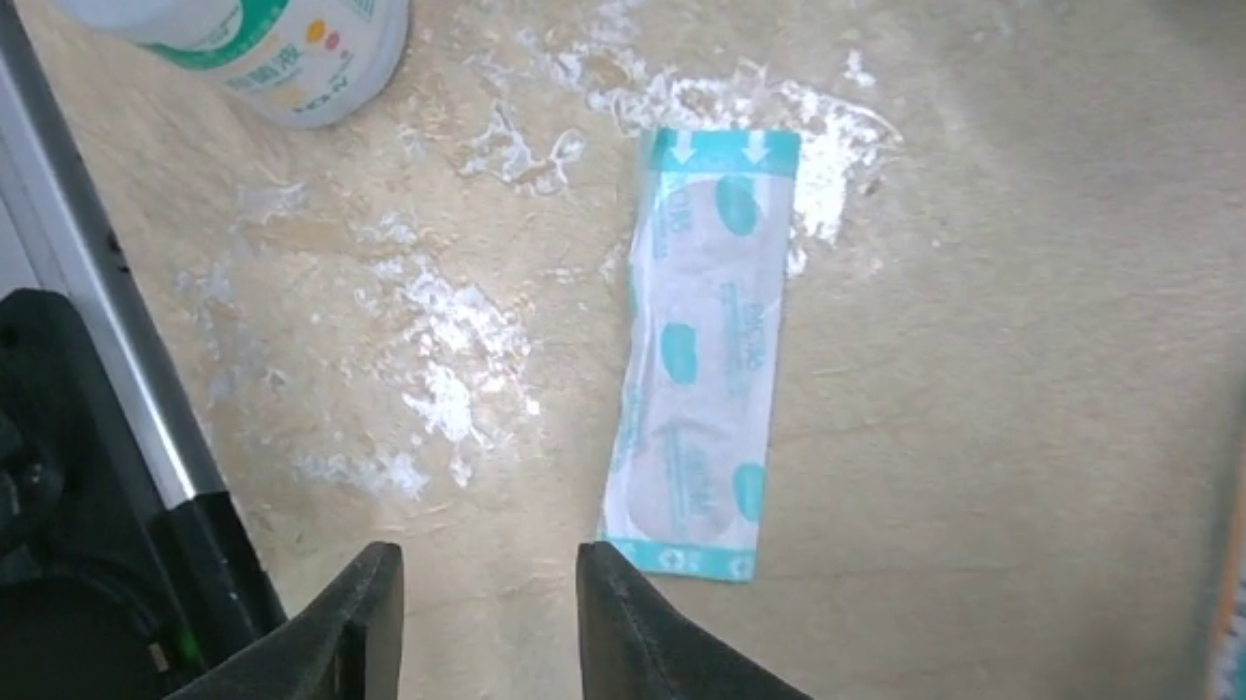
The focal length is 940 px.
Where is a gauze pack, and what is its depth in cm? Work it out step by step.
Pixel: (712, 239)
Edge pixels: (676, 571), (723, 131)
Size in the image = √((723 − 676)² + (571 − 131)²) = 443 px
True size ≈ 8.8 cm
Depth = focal length × true size ÷ size in the image = 940 × 8.8 ÷ 443 = 18.7 cm
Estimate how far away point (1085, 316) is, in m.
0.164
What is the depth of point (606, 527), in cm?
19.7
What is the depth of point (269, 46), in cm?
17.5
